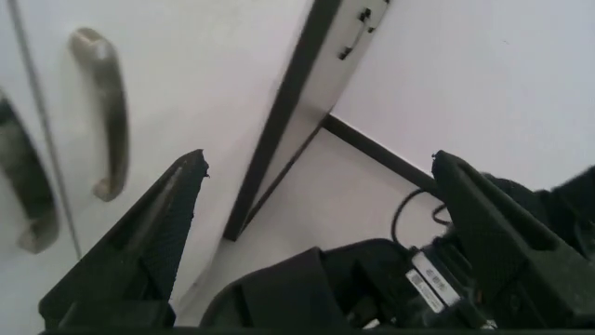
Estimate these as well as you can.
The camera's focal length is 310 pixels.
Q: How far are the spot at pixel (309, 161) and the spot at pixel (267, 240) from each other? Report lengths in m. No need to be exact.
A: The straight-line distance between the spot at pixel (309, 161) and the spot at pixel (267, 240) is 0.40 meters.
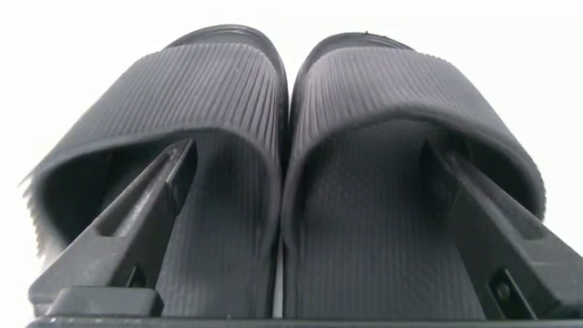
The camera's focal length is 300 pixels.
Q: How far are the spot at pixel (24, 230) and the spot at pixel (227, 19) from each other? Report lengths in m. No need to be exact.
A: The straight-line distance between the spot at pixel (24, 230) and the spot at pixel (227, 19) is 0.18 meters.
